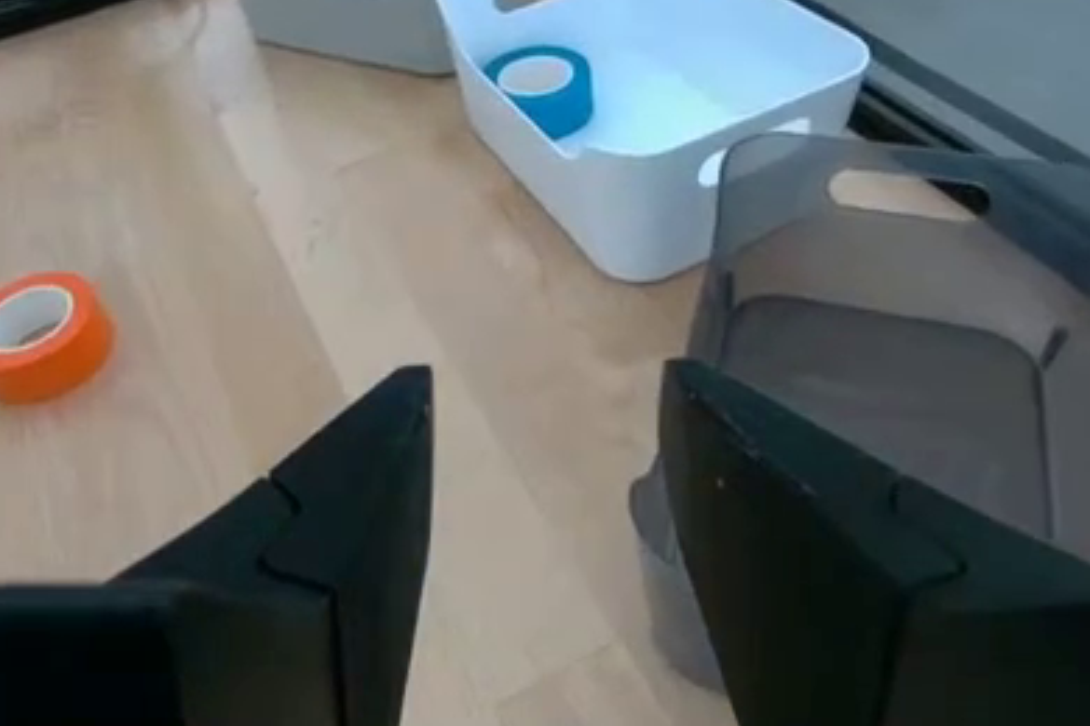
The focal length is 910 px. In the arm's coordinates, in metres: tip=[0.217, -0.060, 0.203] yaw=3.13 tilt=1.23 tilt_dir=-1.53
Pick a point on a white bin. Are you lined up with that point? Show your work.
White bin: pixel (722, 68)
Where the gripper would land, going straight down: below the image
Error right in the image ≈ 0.111 m
Error up in the image ≈ 0.368 m
Image right, in the arm's axes = (cos(yaw), sin(yaw)) = (cos(3.13), sin(3.13)) = (-1.000, 0.012)
Image up, in the arm's axes = (-sin(yaw), cos(yaw)) = (-0.012, -1.000)
Move = error right * image right + error up * image up = 0.111 * (-1.000, 0.012) + 0.368 * (-0.012, -1.000) = (-0.115, -0.367) m
Target = tip + move = (0.217, -0.060) + (-0.115, -0.367) = (0.102, -0.427) m
Distance to move = sqrt((-0.115)^2 + (-0.367)^2) = 0.385 m
Lined up (within 0.02 m)? 0.385 >= 0.02, so no
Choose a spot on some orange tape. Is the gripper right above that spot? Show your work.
Orange tape: pixel (40, 325)
Where the gripper would land, going straight down: below the image
Error right in the image ≈ -0.242 m
Error up in the image ≈ 0.232 m
Image right, in the arm's axes = (cos(yaw), sin(yaw)) = (cos(3.13), sin(3.13)) = (-1.000, 0.012)
Image up, in the arm's axes = (-sin(yaw), cos(yaw)) = (-0.012, -1.000)
Move = error right * image right + error up * image up = -0.242 * (-1.000, 0.012) + 0.232 * (-0.012, -1.000) = (0.239, -0.235) m
Target = tip + move = (0.217, -0.060) + (0.239, -0.235) = (0.456, -0.295) m
Distance to move = sqrt(0.239^2 + (-0.235)^2) = 0.335 m
Lined up (within 0.02 m)? 0.335 >= 0.02, so no
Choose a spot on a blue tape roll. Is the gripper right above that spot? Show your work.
Blue tape roll: pixel (538, 73)
Where the gripper would land, going straight down: below the image
Error right in the image ≈ 0.011 m
Error up in the image ≈ 0.374 m
Image right, in the arm's axes = (cos(yaw), sin(yaw)) = (cos(3.13), sin(3.13)) = (-1.000, 0.012)
Image up, in the arm's axes = (-sin(yaw), cos(yaw)) = (-0.012, -1.000)
Move = error right * image right + error up * image up = 0.011 * (-1.000, 0.012) + 0.374 * (-0.012, -1.000) = (-0.015, -0.374) m
Target = tip + move = (0.217, -0.060) + (-0.015, -0.374) = (0.202, -0.434) m
Distance to move = sqrt((-0.015)^2 + (-0.374)^2) = 0.374 m
Lined up (within 0.02 m)? 0.374 >= 0.02, so no
